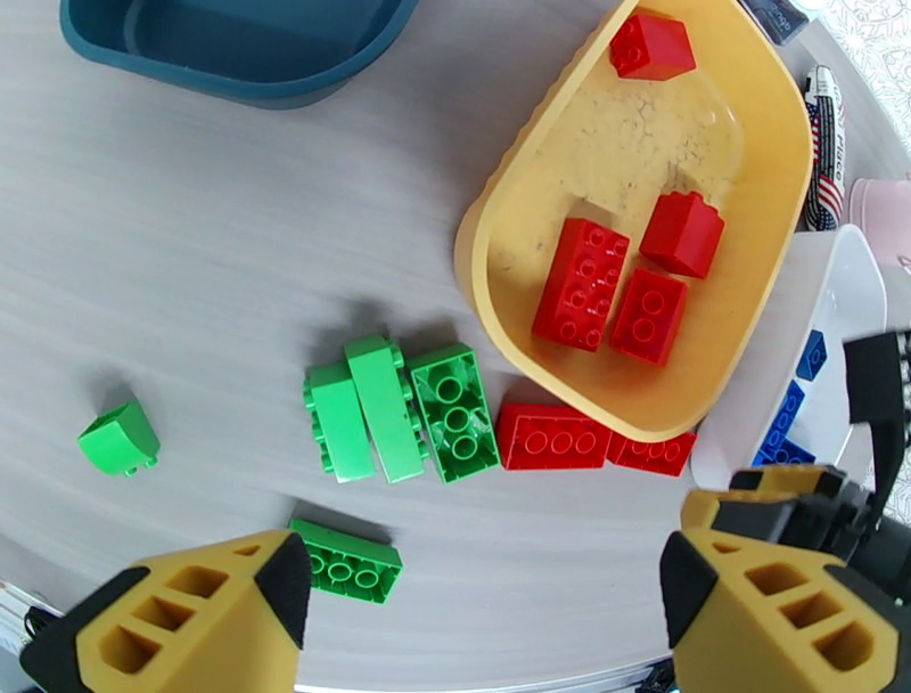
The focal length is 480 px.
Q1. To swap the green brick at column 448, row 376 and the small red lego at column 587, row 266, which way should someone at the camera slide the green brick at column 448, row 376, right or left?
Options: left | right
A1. right

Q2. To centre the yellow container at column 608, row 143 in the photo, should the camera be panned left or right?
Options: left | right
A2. right

